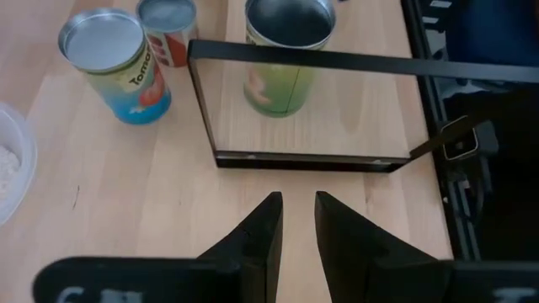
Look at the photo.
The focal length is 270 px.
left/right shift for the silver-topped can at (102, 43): 6.1 in left
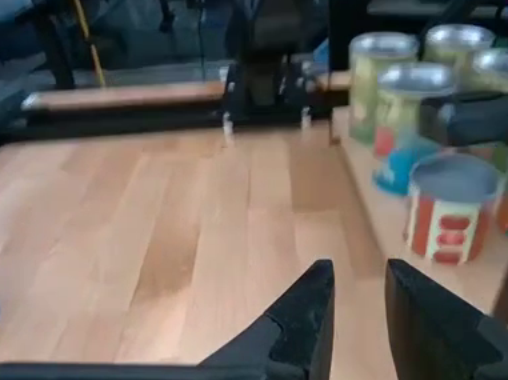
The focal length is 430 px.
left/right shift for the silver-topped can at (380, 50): 2.0 in right
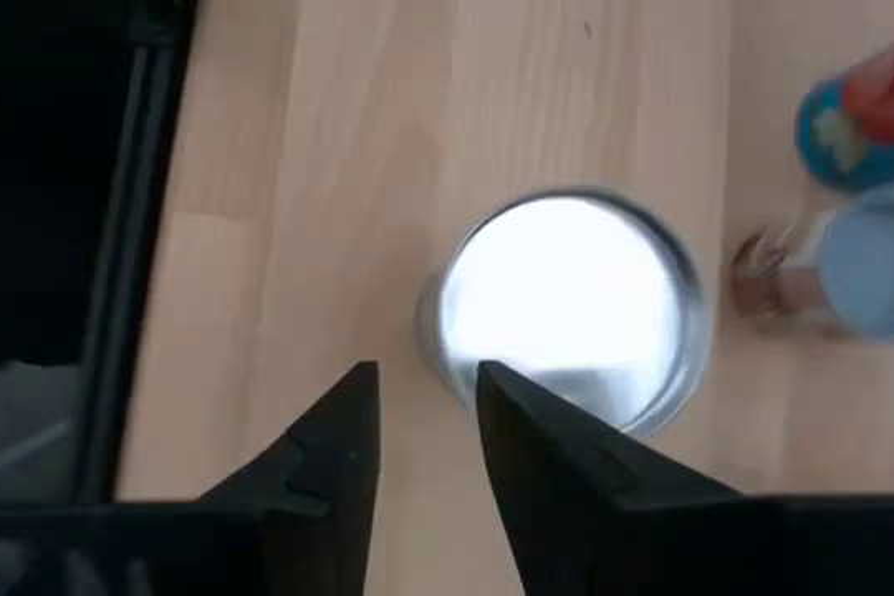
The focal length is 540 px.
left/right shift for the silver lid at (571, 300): 1.5 in right
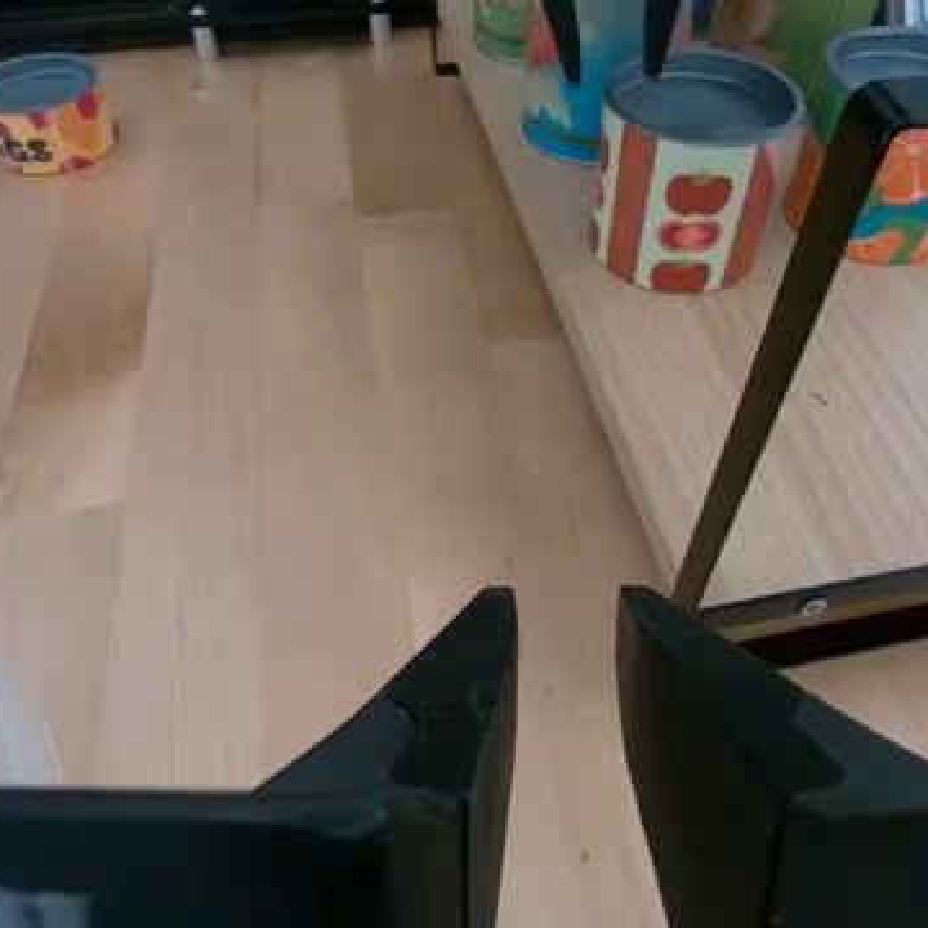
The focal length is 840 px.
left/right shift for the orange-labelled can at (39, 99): 9.1 in left
